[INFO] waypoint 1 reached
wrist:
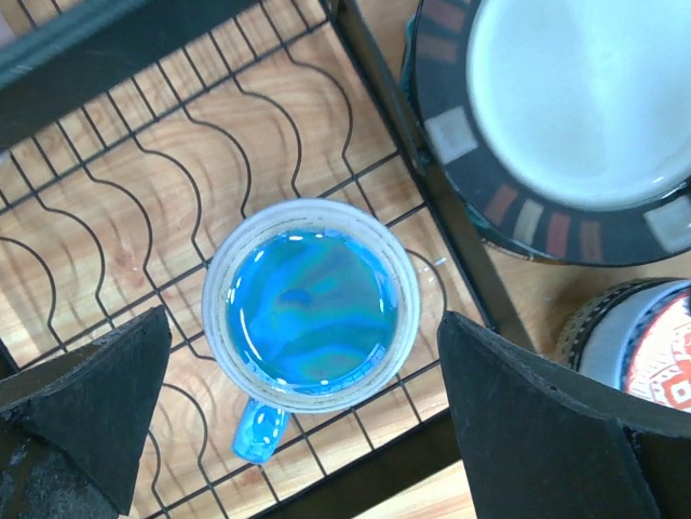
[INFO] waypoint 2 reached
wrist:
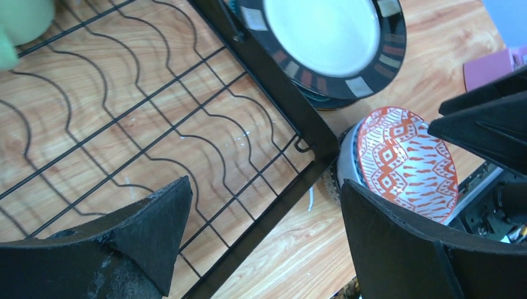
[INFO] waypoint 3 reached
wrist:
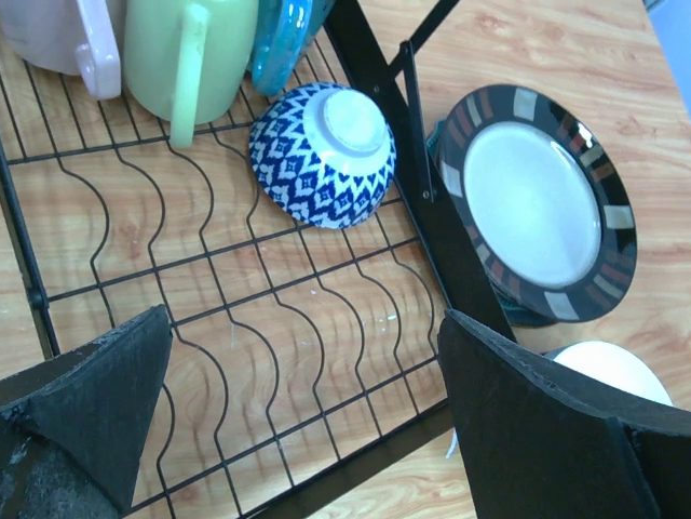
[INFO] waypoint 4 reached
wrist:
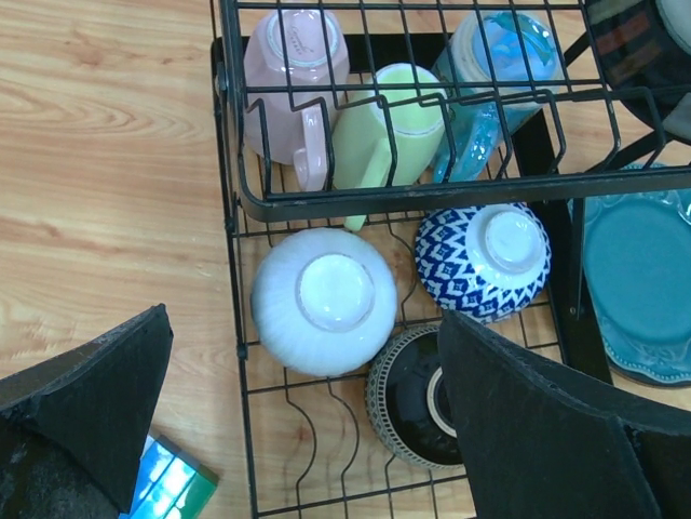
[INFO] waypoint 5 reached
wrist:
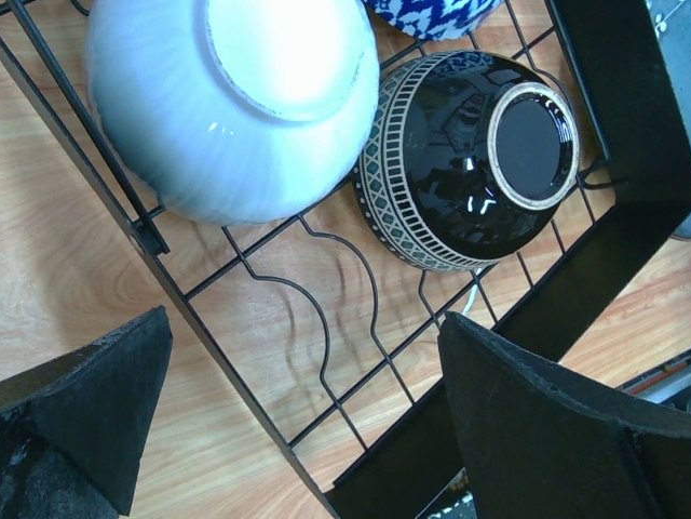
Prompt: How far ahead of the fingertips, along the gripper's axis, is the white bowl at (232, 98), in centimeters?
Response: 4.8 centimeters

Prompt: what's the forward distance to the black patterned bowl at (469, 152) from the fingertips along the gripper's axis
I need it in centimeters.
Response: 7.4 centimeters

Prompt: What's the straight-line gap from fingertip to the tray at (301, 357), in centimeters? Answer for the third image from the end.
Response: 19.8 centimeters

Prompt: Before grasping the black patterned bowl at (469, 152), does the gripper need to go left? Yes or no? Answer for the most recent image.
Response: no

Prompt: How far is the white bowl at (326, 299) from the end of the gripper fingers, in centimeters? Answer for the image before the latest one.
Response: 16.9 centimeters

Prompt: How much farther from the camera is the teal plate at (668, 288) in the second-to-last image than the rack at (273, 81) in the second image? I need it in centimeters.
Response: 15.7 centimeters

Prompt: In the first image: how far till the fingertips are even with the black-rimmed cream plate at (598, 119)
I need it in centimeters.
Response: 15.2 centimeters

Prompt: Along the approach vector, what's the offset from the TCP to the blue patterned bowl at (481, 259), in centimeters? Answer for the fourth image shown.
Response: 14.7 centimeters

